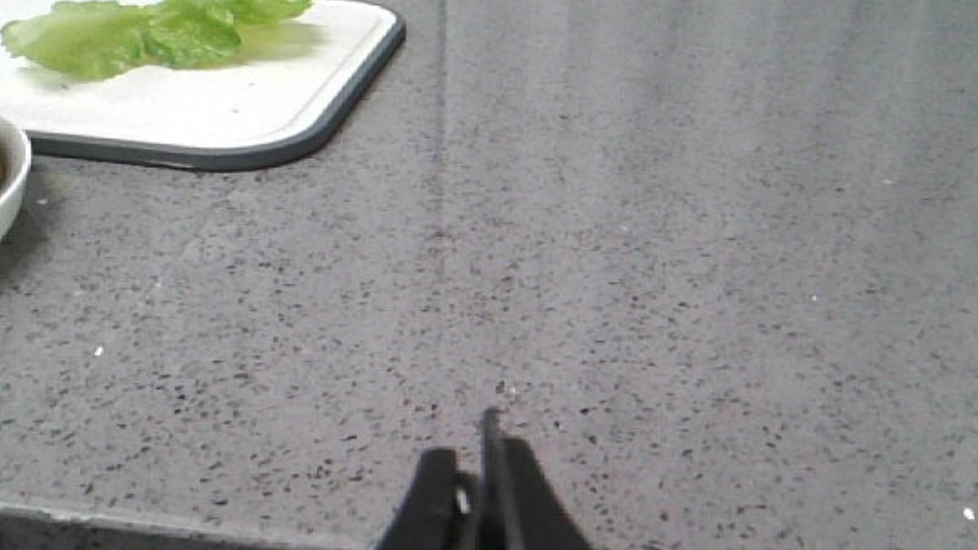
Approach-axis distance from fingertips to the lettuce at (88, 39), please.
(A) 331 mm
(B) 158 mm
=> (A) 331 mm
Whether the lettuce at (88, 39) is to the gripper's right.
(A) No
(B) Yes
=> (A) No
